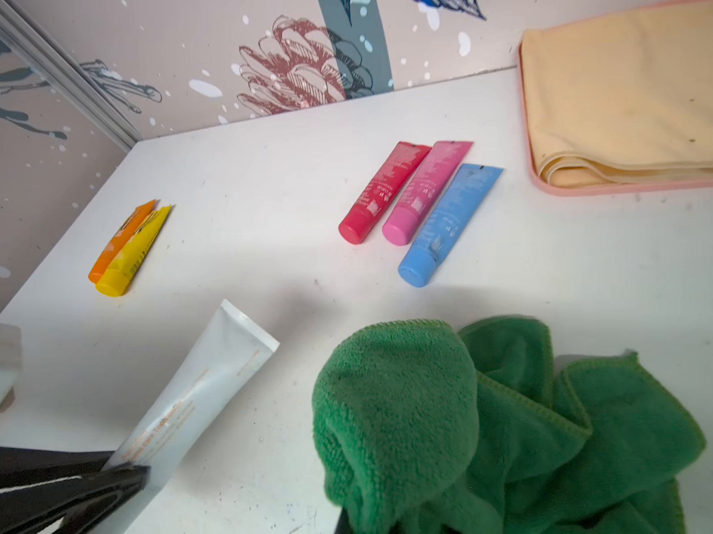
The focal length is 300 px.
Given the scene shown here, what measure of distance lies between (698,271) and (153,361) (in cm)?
48.8

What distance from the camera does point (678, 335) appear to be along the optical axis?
0.189 metres

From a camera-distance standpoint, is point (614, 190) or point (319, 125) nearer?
point (614, 190)

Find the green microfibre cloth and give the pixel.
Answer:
(449, 416)

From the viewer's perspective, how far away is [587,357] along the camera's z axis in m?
0.200

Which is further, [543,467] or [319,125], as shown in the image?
[319,125]

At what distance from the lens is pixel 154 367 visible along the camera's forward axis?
325mm

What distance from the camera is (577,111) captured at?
11.53 inches

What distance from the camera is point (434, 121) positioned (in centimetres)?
37.5

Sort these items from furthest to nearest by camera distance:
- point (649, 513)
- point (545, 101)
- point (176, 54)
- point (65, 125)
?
1. point (65, 125)
2. point (176, 54)
3. point (545, 101)
4. point (649, 513)

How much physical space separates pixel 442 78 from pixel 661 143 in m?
0.296

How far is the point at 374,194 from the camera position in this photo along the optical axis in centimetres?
31.3

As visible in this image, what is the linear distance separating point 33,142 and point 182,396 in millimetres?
690

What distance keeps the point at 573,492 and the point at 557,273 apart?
140 millimetres

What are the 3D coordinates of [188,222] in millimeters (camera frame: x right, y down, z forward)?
(-239, -59, 437)

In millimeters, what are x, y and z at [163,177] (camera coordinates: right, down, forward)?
(-335, -145, 533)

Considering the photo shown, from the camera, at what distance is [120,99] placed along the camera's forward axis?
0.629m

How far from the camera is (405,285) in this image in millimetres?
272
